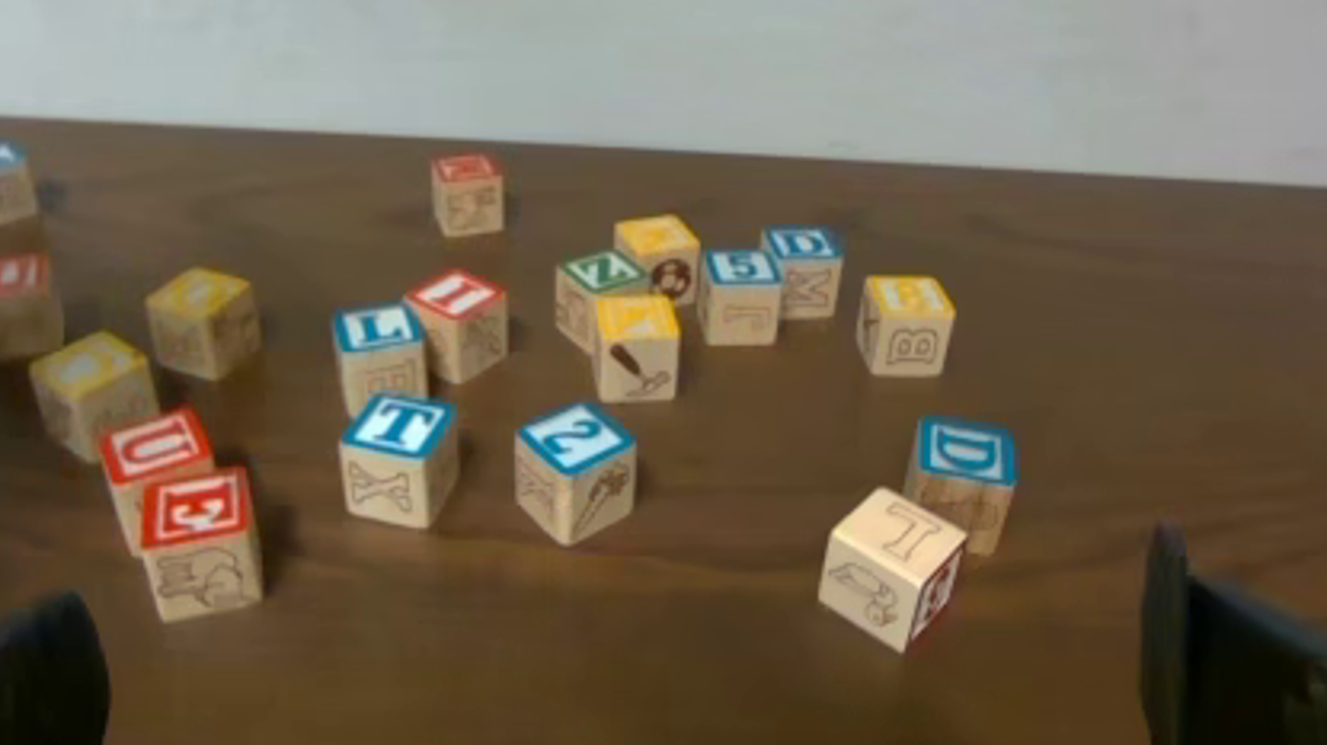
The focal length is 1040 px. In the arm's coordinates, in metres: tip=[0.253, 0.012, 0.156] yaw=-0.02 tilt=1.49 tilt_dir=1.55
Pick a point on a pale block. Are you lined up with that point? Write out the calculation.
Pale block: pixel (903, 311)
Where the gripper would land, going straight down: below the picture
Offset right in the picture: about 0.114 m
Offset up in the picture: about 0.298 m
Picture right, in the arm's axes = (cos(yaw), sin(yaw)) = (cos(-0.02), sin(-0.02)) = (1.000, -0.020)
Picture up, in the arm's axes = (-sin(yaw), cos(yaw)) = (0.020, 1.000)
Move = offset right * picture right + offset up * picture up = 0.114 * (1.000, -0.020) + 0.298 * (0.020, 1.000) = (0.120, 0.296) m
New position = tip + move = (0.253, 0.012) + (0.120, 0.296) = (0.373, 0.308) m
Distance to move = sqrt(0.120^2 + 0.296^2) = 0.319 m
Lined up (within 0.02 m)? 0.319 >= 0.02, so no
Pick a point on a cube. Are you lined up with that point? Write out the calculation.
Cube: pixel (401, 446)
Where the gripper would land, going straight down: below the picture
Offset right in the picture: about -0.068 m
Offset up in the picture: about 0.203 m
Picture right, in the arm's axes = (cos(yaw), sin(yaw)) = (cos(-0.02), sin(-0.02)) = (1.000, -0.020)
Picture up, in the arm's axes = (-sin(yaw), cos(yaw)) = (0.020, 1.000)
Move = offset right * picture right + offset up * picture up = -0.068 * (1.000, -0.020) + 0.203 * (0.020, 1.000) = (-0.064, 0.204) m
New position = tip + move = (0.253, 0.012) + (-0.064, 0.204) = (0.189, 0.216) m
Distance to move = sqrt((-0.064)^2 + 0.204^2) = 0.214 m
Lined up (within 0.02 m)? 0.214 >= 0.02, so no
